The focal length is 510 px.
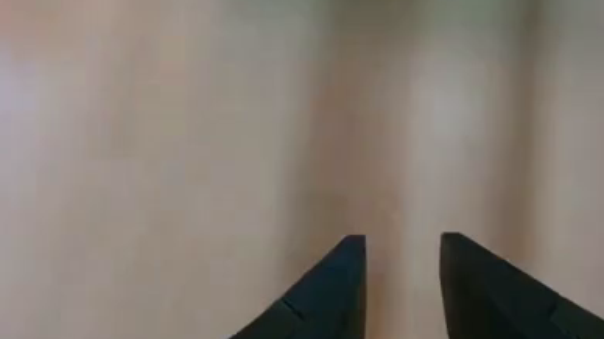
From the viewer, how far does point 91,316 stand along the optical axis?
17.5 cm

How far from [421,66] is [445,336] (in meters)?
0.094

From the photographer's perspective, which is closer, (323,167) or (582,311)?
(582,311)

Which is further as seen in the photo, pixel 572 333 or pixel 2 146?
pixel 2 146

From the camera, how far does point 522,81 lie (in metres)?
0.172

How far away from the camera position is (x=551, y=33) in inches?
6.87

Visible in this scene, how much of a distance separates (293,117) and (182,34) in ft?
0.179

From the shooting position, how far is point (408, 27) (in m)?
0.184

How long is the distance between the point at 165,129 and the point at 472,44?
0.378ft

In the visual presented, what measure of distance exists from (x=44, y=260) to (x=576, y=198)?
0.182 meters

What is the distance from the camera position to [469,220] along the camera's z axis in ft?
0.536

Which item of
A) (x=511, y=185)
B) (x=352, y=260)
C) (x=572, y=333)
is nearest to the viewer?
(x=572, y=333)

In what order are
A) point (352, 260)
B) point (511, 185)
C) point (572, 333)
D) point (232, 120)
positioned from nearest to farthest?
point (572, 333) < point (352, 260) < point (511, 185) < point (232, 120)

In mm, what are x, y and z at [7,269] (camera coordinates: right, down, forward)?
(-99, 34, 184)

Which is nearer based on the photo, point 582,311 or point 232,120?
point 582,311

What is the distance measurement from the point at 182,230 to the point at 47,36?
0.313 ft

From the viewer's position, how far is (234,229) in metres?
0.175

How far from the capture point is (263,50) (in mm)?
190

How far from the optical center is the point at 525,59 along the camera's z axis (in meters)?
0.174

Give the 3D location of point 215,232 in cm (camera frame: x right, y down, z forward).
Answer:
(-2.9, 2.1, 17.6)

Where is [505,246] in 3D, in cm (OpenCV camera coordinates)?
(6.7, 2.5, 15.9)

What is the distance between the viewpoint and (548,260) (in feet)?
0.511

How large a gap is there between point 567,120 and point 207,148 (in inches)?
4.98
